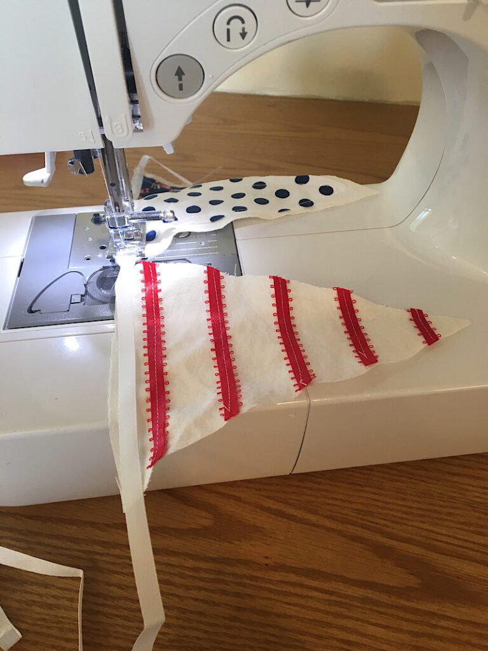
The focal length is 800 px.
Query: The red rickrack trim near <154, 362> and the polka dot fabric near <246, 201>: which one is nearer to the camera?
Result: the red rickrack trim
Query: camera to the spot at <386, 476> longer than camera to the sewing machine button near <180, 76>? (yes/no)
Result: yes
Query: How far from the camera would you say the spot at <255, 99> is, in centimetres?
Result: about 71.0 cm
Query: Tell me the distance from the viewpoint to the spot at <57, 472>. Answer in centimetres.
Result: about 40.3 cm
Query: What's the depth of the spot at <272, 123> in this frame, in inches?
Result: about 26.7 in
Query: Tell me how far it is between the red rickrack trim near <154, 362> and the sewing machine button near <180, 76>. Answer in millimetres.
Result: about 137 mm
